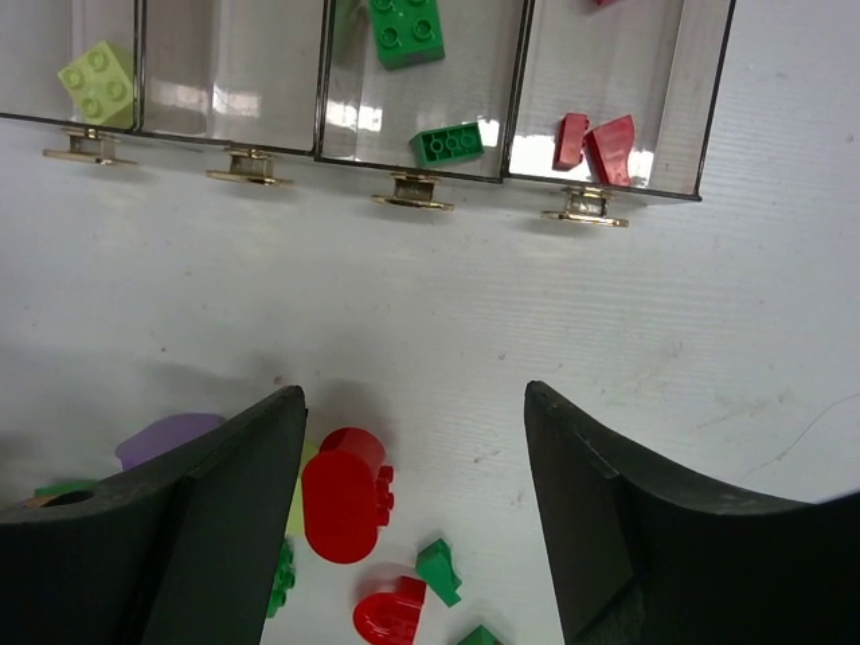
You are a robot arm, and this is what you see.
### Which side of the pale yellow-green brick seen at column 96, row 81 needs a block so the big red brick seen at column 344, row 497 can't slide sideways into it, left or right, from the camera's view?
Right

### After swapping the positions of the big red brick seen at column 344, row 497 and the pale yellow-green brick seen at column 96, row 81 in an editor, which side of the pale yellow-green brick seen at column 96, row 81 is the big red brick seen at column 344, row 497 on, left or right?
Left

